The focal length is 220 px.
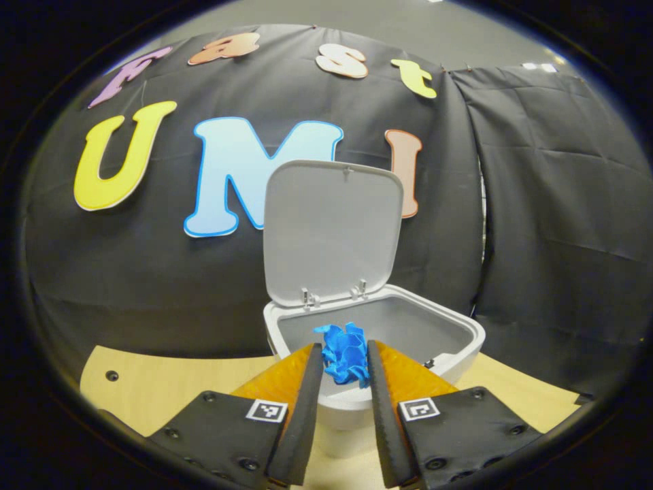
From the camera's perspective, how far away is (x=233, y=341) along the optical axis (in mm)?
516

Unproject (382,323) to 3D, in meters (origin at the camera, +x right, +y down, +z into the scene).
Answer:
(0.097, 0.155, 0.348)

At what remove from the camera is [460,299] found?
769 mm

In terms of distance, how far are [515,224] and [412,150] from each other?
1.728 feet

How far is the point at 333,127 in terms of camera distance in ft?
1.759

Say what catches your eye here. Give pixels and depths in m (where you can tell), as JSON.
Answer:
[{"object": "blue crumpled paper", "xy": [345, 358], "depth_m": 0.120}, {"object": "grey bin", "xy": [459, 337]}]

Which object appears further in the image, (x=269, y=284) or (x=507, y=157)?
(x=507, y=157)

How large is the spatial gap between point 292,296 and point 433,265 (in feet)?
2.038

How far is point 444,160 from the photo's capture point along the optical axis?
28.20 inches

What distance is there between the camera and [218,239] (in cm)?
47.2

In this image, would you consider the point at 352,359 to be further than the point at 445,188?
No

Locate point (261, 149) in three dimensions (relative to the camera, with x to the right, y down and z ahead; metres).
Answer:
(-0.162, -0.268, 0.474)

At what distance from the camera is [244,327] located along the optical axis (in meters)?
0.522

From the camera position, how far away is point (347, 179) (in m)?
0.284

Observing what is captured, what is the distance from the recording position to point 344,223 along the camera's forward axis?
0.974 feet

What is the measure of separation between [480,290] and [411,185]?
56.0 cm

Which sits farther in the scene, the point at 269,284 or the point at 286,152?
the point at 286,152

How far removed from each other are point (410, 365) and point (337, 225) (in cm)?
22.5
